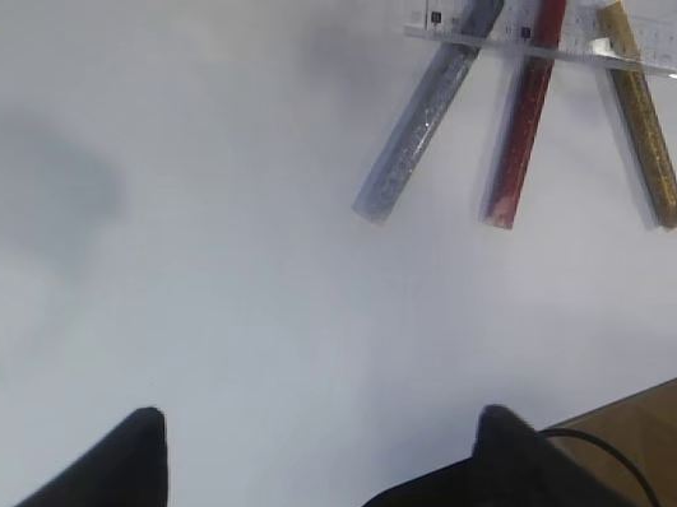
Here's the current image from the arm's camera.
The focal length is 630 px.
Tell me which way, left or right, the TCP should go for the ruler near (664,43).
For the ruler near (664,43), it's right.

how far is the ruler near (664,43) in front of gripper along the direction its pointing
I'd say 11.3 in.

